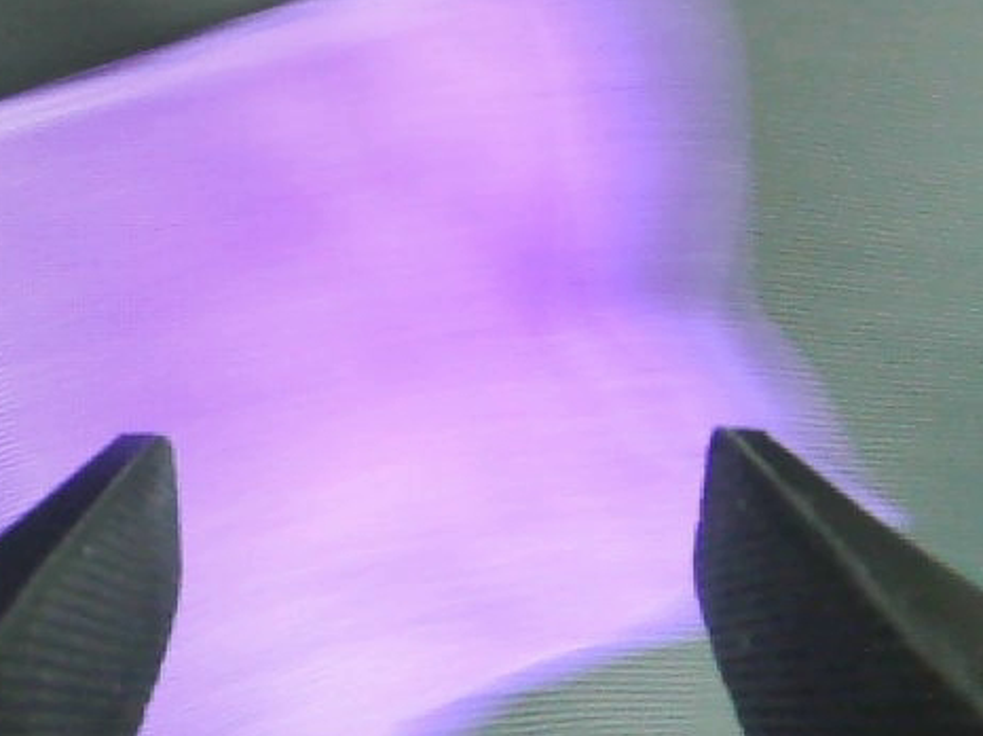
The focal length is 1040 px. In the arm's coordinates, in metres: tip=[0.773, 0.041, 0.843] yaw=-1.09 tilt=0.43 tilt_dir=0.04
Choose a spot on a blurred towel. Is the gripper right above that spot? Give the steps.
Blurred towel: at (316, 299)
Where the gripper would land: (331, 390)
Offset right in the picture ≈ -0.003 m
Offset up in the picture ≈ 0.020 m
Picture right, in the arm's axes = (cos(yaw), sin(yaw)) = (cos(-1.09), sin(-1.09)) = (0.462, -0.887)
Picture up, in the arm's axes = (-sin(yaw), cos(yaw)) = (0.887, 0.462)
Move = offset right × picture right + offset up × picture up = -0.003 × (0.462, -0.887) + 0.020 × (0.887, 0.462) = (0.016, 0.012) m
New position = tip + move = (0.773, 0.041) + (0.016, 0.012) = (0.789, 0.053) m
Distance to move = √(0.016² + 0.012²) = 0.02000 m
Lined up (within 0.02 m)? 0.02000 ≥ 0.02, so no
